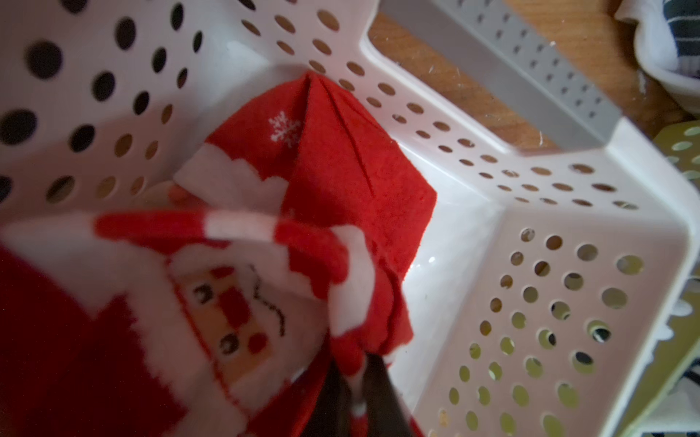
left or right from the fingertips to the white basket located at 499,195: right
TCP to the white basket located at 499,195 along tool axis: 75 mm
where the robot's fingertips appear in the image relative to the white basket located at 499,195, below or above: below
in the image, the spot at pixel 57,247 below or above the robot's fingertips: above
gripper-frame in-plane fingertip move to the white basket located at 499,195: right 89 mm / up 29 mm
